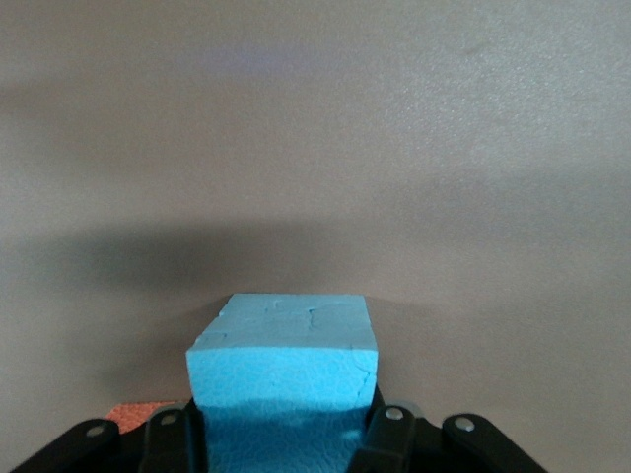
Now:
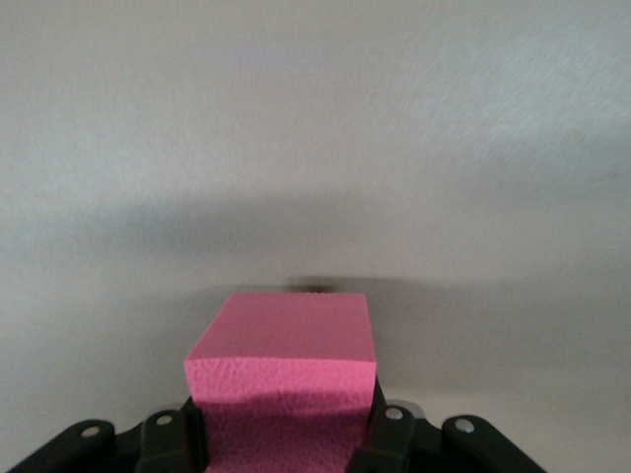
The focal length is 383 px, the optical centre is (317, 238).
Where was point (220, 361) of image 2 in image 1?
moved
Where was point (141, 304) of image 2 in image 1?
[119, 68]
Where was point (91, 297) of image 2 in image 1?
[49, 61]
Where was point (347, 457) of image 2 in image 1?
moved
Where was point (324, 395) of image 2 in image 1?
moved
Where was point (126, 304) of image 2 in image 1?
[99, 69]
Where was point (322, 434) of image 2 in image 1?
moved
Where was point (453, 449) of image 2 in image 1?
on the gripper
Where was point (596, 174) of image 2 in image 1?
out of view
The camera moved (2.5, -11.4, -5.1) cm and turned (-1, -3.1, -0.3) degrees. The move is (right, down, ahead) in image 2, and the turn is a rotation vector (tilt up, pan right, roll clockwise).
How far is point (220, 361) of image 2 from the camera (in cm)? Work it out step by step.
Match in image 1: it moved, so can't triangulate
Depth: about 11.4 cm
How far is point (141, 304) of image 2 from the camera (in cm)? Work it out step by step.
Match in image 1: (119, 68)
Lens distortion: small
Without the rotation = (119, 68) rotated by (1, 3.1, 0.3) degrees = (144, 64)
Parallax in y = 64 - 304 = -240 px
Pixels from centre = 64 - 238 = -174 px
Depth = (focal length * move down - pixels from centre * move ahead) / parallax = (383 * (-11.4) - (-174) * (-5.1)) / (-240) = (-4366.2 - 887.4) / (-240) = -5253.6 / (-240) = 21.9 cm
